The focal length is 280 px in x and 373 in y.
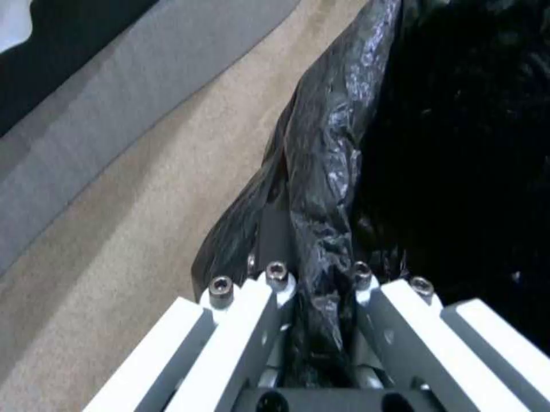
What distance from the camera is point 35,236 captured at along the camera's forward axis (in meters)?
0.467

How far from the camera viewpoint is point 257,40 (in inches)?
30.01

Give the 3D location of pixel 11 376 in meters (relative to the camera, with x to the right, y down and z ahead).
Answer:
(-0.372, 0.183, 0.388)

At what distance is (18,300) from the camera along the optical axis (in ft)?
1.412

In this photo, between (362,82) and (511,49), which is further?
(511,49)

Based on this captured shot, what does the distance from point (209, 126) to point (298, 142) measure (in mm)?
537

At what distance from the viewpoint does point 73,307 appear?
435 millimetres

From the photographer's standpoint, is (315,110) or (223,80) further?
(223,80)

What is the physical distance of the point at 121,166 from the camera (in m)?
0.554

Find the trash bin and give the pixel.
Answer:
(338,154)

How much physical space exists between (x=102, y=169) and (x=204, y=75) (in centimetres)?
27.7

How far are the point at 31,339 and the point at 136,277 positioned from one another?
15.3 centimetres

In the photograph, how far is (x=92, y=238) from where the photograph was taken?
0.485 m

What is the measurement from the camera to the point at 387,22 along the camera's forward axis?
0.135 m

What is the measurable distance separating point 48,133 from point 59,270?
168 mm

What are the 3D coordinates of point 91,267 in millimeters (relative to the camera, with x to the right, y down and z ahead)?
(-310, 80, 464)

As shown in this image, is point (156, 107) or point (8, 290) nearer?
point (8, 290)

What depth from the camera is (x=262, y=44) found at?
774mm
